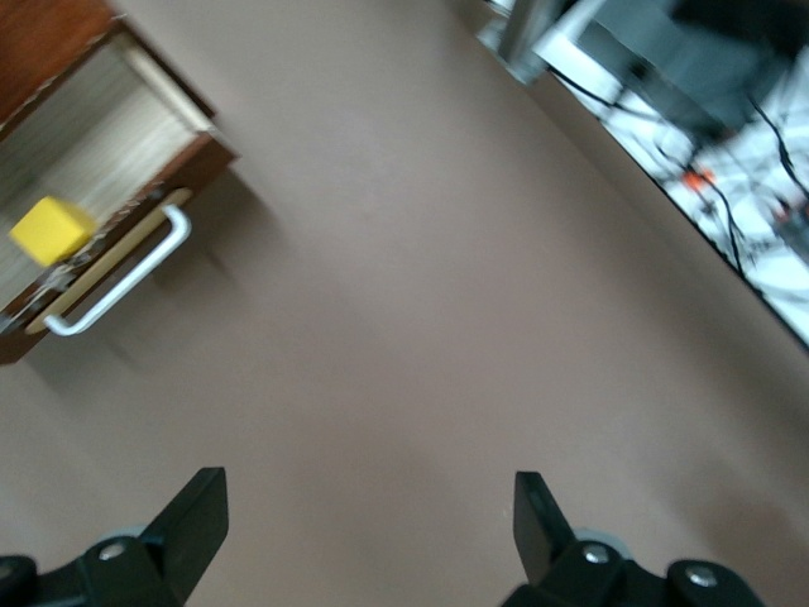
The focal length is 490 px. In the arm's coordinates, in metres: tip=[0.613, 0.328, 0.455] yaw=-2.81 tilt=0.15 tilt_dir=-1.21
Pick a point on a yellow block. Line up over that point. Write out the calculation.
Yellow block: pixel (57, 226)
Where the gripper would land: (398, 365)
Gap right in the image ≈ -0.306 m
Gap up in the image ≈ 0.147 m
Image right, in the arm's axes = (cos(yaw), sin(yaw)) = (cos(-2.81), sin(-2.81)) = (-0.946, -0.326)
Image up, in the arm's axes = (-sin(yaw), cos(yaw)) = (0.326, -0.946)
Move = gap right × image right + gap up × image up = -0.306 × (-0.946, -0.326) + 0.147 × (0.326, -0.946) = (0.337, -0.039) m
New position = tip + move = (0.613, 0.328) + (0.337, -0.039) = (0.950, 0.289) m
Length of the move = √(0.337² + (-0.039)²) = 0.339 m
Already lined up (within 0.02 m)? 0.339 ≥ 0.02, so no
